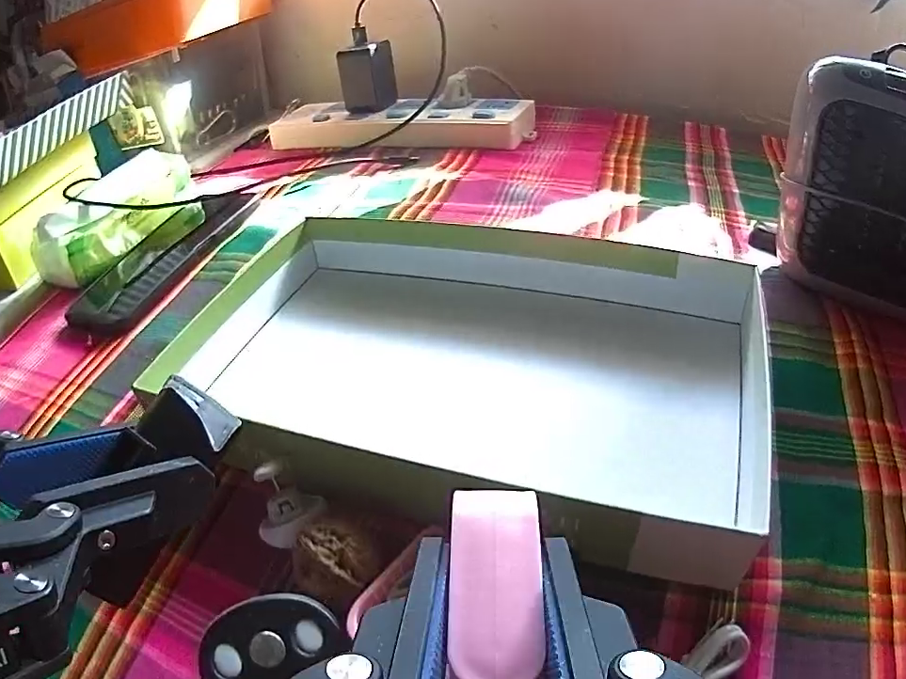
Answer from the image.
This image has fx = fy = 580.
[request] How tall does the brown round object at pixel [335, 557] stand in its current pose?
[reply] Approximately 2.4 cm
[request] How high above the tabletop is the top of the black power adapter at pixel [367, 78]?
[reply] Approximately 9.2 cm
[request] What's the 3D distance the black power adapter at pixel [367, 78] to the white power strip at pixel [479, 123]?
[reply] Approximately 12.3 cm
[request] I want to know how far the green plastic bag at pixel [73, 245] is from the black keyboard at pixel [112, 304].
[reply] Approximately 7.5 cm
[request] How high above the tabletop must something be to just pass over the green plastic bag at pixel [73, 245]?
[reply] Approximately 5.1 cm
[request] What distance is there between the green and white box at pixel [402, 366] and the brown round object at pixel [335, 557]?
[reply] Approximately 11.0 cm
